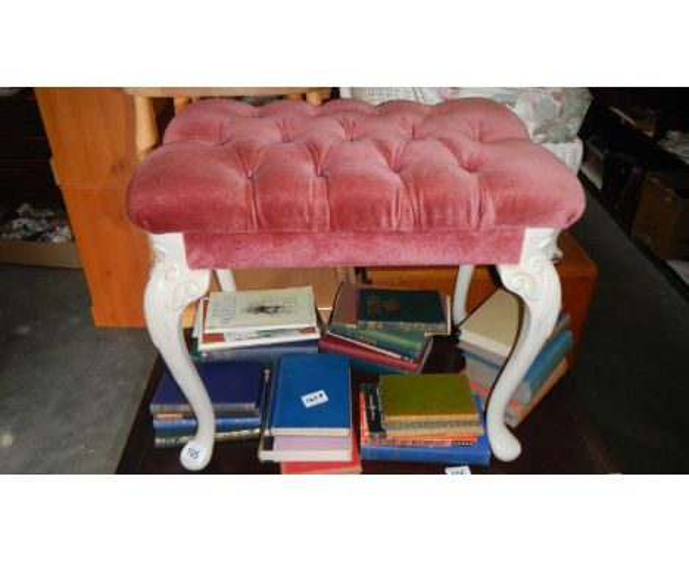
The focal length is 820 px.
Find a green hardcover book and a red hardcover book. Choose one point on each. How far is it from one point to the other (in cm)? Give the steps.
Green hardcover book: at (427, 398), depth ≈ 121.0 cm
Red hardcover book: at (407, 439), depth ≈ 119.6 cm
Difference in the image plane ≈ 6.7 cm
Depth difference = 121.0 − 119.6 = 1.4 cm
Distance = √(difference in the image plane² + depth difference²) = √(6.7² + 1.4²) = 6.8 cm
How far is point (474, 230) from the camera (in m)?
1.028
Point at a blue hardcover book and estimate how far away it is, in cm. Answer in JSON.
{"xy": [255, 352], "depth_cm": 131.2}
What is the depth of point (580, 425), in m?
1.288
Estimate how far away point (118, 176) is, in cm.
175.3
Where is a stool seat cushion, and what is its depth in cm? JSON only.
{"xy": [349, 183], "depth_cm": 100.3}
